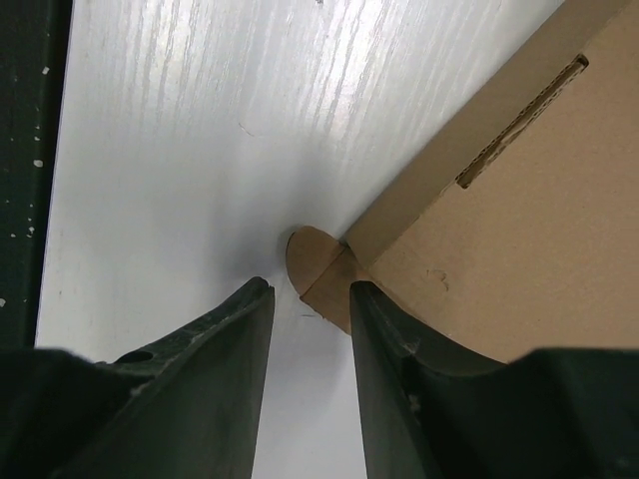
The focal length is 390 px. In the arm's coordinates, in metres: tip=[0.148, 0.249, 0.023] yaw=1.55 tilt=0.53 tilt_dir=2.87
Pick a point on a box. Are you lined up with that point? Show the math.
Box: pixel (502, 239)
Where the gripper would land: (308, 277)
Gap right in the image ≈ 0.061 m
Gap up in the image ≈ 0.024 m
Image right, in the arm's axes = (cos(yaw), sin(yaw)) = (cos(1.55), sin(1.55)) = (0.021, 1.000)
Image up, in the arm's axes = (-sin(yaw), cos(yaw)) = (-1.000, 0.021)
Move = gap right · image right + gap up · image up = 0.061 · (0.021, 1.000) + 0.024 · (-1.000, 0.021) = (-0.023, 0.062) m
Goal = tip + move = (0.148, 0.249) + (-0.023, 0.062) = (0.125, 0.311) m
Distance to move = √((-0.023)² + 0.062²) = 0.066 m
Lined up (within 0.02 m)? 0.066 ≥ 0.02, so no
